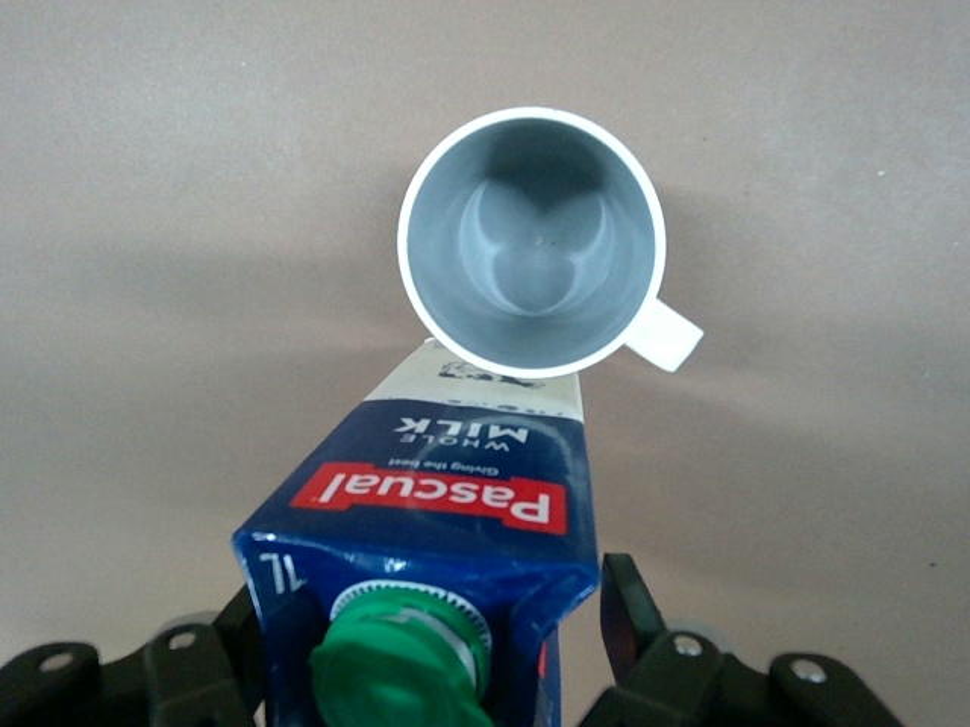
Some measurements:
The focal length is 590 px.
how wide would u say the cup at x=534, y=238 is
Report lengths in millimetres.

about 81 millimetres

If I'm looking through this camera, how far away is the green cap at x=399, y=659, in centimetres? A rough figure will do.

about 10 centimetres

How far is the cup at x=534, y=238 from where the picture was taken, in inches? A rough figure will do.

about 11 inches

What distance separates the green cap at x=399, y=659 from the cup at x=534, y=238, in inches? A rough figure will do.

about 8 inches

